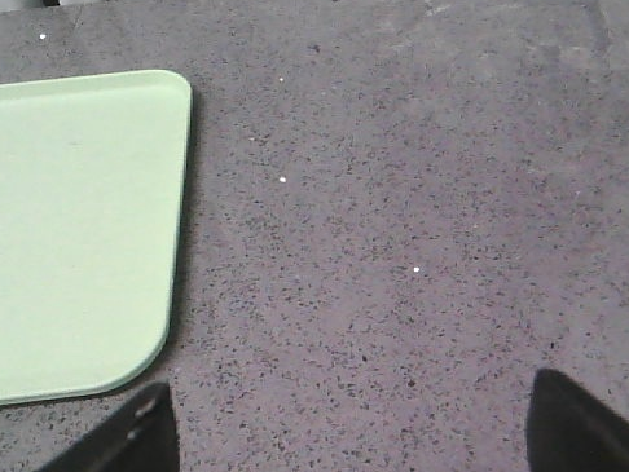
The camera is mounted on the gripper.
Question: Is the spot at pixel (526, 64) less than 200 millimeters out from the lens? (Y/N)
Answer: N

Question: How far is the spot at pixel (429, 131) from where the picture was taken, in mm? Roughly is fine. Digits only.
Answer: 436

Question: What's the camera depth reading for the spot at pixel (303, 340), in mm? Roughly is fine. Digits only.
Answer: 331

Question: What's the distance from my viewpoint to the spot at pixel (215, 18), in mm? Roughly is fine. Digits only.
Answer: 562

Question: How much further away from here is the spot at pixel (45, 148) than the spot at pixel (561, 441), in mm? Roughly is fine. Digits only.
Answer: 359

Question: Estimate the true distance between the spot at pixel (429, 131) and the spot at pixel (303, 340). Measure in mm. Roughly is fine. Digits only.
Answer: 184

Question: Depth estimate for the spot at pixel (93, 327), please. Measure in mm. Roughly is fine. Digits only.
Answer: 348

